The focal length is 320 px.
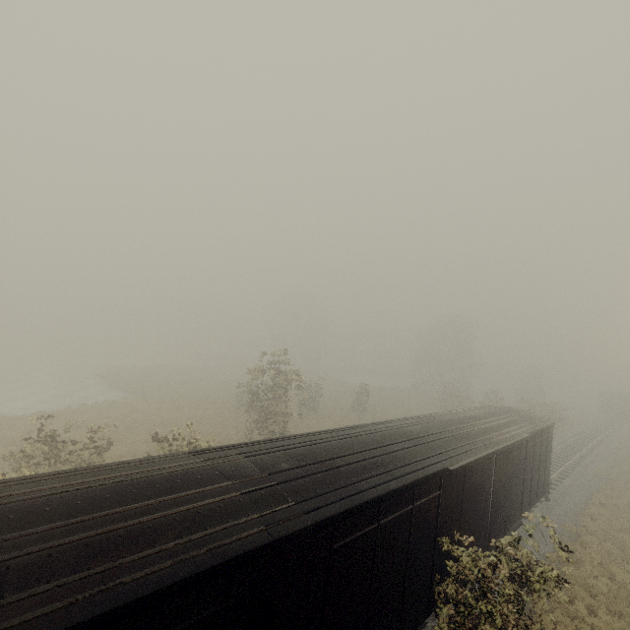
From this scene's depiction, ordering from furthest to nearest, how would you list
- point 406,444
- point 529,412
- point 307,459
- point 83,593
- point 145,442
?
point 145,442
point 529,412
point 406,444
point 307,459
point 83,593

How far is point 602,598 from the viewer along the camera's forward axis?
11336 millimetres

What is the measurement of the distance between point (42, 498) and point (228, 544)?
2.65m

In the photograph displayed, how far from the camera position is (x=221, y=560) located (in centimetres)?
392

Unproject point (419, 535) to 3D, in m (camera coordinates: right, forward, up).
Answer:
(2.46, 7.39, -5.16)

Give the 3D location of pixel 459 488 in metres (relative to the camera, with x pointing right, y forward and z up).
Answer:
(4.04, 8.82, -4.86)

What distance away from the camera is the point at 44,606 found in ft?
9.81

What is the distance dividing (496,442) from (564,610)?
5.60m

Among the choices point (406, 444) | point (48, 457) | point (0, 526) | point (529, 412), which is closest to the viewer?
point (0, 526)

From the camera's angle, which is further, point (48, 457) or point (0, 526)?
point (48, 457)

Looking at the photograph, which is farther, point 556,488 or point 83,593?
point 556,488

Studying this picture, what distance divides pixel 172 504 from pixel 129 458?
1539cm

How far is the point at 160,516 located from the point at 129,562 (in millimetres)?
731

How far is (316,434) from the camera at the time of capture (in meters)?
9.04

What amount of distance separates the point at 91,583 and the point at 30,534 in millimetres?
1052

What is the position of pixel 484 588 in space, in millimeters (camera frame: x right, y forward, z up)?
(3866, 7172, -6219)

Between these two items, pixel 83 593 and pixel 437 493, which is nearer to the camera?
pixel 83 593

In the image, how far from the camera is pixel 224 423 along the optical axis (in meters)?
25.3

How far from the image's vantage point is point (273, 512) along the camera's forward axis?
4961 mm
